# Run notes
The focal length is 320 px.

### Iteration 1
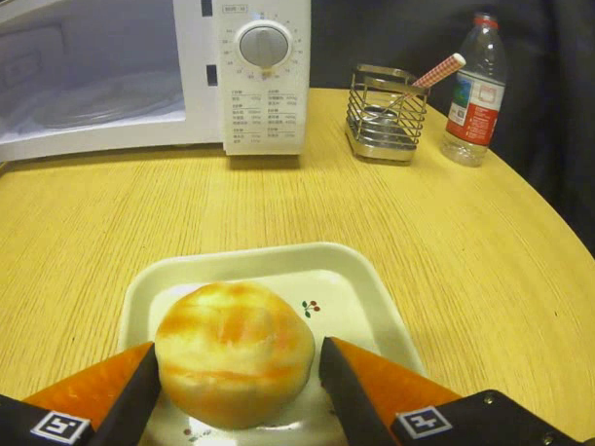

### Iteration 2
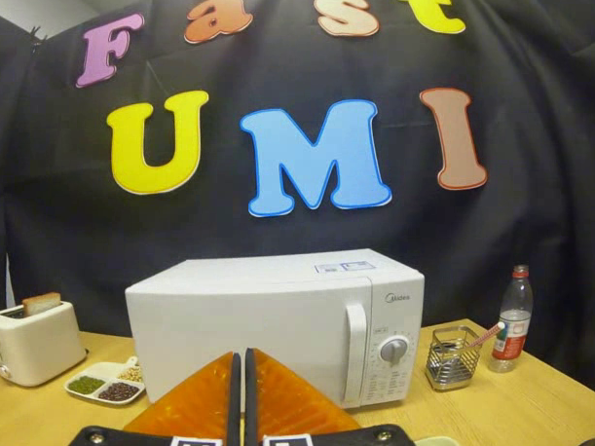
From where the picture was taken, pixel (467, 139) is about 72.2 cm away.
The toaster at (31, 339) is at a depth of 39.4 cm.
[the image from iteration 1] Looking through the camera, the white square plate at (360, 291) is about 19.0 cm away.
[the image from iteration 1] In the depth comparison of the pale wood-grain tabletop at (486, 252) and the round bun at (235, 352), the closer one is the round bun.
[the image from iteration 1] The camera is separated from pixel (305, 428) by 12.2 cm.
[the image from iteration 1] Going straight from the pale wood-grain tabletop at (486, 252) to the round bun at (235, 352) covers 21.7 cm.
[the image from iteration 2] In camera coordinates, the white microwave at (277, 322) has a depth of 37.7 cm.
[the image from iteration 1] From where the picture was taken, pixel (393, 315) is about 16.5 cm away.
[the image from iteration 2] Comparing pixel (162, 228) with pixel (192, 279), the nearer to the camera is pixel (192, 279).
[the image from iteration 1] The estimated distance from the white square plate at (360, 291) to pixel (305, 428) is 9.8 cm.
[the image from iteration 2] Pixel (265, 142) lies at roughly 74.9 cm from the camera.
